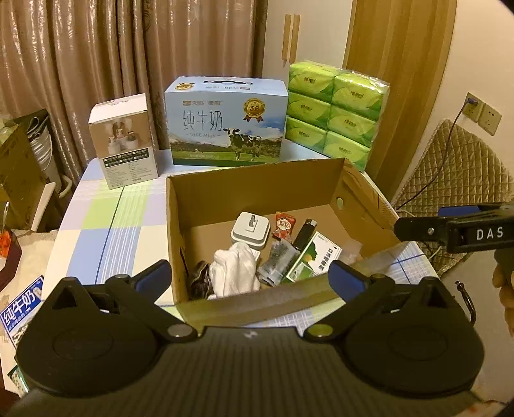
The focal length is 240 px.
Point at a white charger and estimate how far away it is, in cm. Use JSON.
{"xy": [250, 228], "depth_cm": 42.5}
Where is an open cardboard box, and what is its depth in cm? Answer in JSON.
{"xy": [257, 189], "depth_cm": 43.3}
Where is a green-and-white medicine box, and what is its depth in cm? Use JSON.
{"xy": [313, 257], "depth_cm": 38.2}
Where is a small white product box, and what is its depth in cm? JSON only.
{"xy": [124, 141], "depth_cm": 45.2}
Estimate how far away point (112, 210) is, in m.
0.471
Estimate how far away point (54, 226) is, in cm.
102.7
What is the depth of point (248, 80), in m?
0.524
